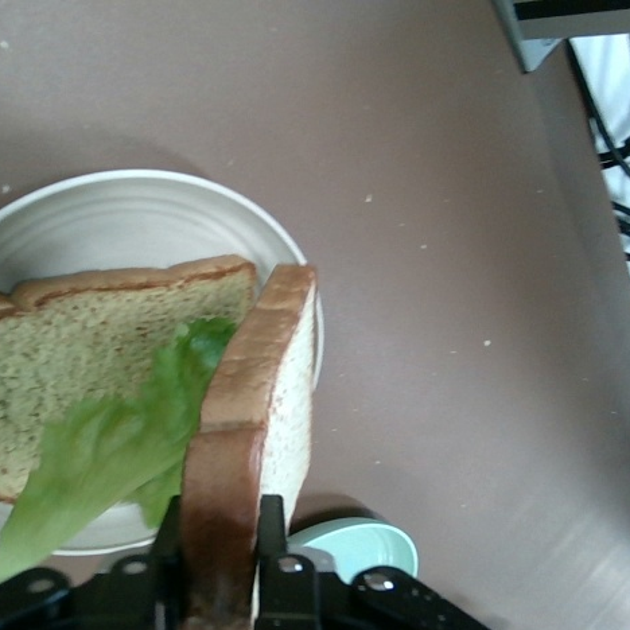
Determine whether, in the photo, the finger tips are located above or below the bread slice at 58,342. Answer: below
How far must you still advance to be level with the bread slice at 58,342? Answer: 6.8 cm
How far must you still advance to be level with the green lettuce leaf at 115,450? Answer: 5.7 cm
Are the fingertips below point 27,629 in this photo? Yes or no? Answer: no
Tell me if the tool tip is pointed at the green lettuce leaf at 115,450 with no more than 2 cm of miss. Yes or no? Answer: no
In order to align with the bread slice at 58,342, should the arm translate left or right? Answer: left
